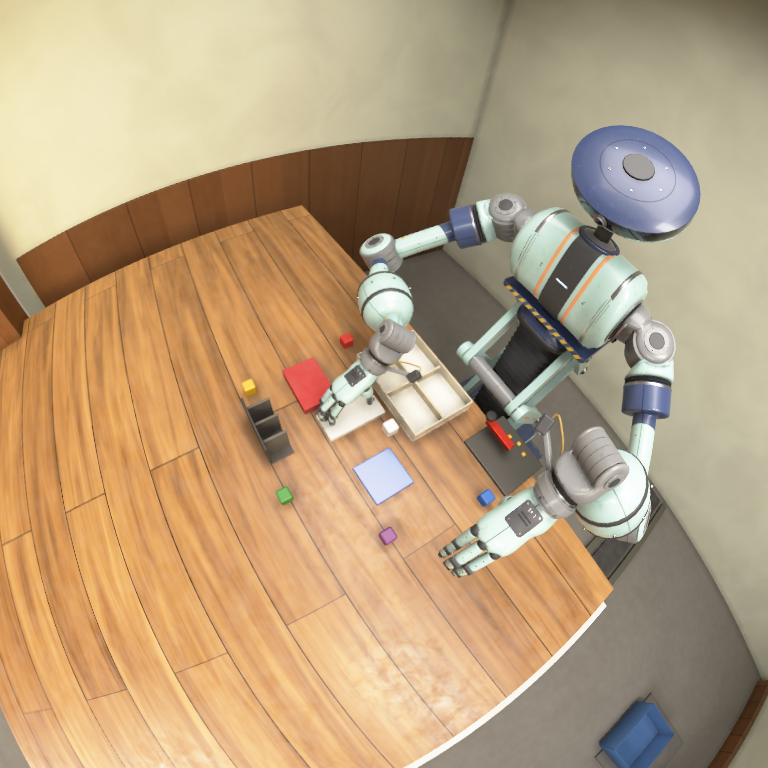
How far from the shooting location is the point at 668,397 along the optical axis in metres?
0.546

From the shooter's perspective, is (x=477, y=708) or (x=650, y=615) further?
(x=650, y=615)

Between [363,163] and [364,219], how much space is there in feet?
1.201

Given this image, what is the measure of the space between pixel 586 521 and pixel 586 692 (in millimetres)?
1534

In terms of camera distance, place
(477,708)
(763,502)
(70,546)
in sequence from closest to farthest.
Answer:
(477,708) < (70,546) < (763,502)

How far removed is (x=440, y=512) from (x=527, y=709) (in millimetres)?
1241

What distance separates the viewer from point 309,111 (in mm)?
1217

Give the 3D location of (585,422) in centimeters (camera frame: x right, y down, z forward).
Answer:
(115.9, 22.1, 184.2)

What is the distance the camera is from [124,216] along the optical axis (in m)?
1.092

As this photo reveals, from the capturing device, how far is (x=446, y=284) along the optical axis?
2304mm

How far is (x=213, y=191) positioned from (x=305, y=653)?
64.50 inches

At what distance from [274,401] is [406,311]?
38.4 centimetres

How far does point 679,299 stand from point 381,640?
172.8 cm

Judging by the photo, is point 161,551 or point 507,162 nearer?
point 161,551

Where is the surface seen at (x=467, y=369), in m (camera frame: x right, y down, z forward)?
(0.457, -0.079, 1.934)

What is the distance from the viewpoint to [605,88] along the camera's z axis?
0.997 metres

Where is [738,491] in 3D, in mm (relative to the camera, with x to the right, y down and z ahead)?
(1819, 552, 1144)

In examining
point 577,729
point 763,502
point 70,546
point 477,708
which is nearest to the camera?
point 477,708

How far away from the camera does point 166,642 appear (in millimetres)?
508

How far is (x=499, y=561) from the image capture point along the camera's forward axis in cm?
70.1

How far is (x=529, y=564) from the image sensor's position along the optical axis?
0.700 metres

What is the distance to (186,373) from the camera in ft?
2.816

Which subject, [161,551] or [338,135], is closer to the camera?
[161,551]
